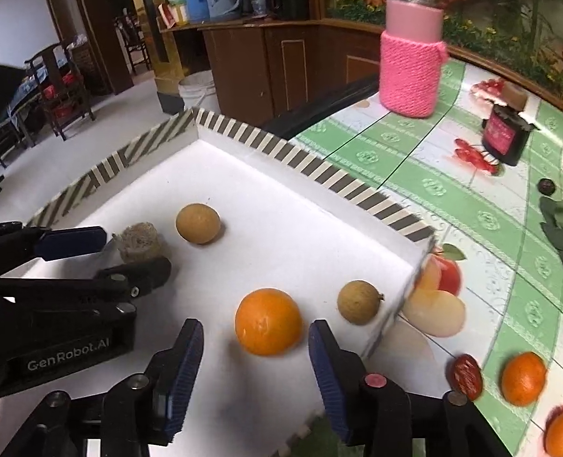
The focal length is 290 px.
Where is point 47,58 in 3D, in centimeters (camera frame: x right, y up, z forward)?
(-198.2, 158.8, 156.8)

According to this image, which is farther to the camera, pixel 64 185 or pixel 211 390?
pixel 64 185

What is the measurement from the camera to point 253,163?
228mm

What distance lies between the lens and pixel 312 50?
1.135 m

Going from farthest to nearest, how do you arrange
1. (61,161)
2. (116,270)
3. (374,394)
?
1. (61,161)
2. (116,270)
3. (374,394)

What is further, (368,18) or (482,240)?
(368,18)

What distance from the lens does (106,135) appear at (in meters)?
2.021

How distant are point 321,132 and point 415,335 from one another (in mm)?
216

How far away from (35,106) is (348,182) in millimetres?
3783

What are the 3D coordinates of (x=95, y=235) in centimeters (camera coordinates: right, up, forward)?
(-12.4, -0.2, 16.5)

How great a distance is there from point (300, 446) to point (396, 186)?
20.5cm

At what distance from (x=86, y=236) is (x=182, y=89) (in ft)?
5.666

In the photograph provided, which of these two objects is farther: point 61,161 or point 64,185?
point 61,161

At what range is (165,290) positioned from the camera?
0.163 metres

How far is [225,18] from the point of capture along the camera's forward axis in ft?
3.630

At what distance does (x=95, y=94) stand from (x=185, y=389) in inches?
162.24

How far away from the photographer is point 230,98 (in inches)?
58.41

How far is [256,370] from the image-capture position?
0.134 meters

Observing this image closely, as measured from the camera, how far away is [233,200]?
209mm

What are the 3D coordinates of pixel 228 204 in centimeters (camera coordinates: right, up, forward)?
(-3.8, 1.8, 20.7)

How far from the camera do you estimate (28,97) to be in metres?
1.956

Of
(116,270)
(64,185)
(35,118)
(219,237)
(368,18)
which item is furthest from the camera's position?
(35,118)

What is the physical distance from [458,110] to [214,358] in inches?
17.33
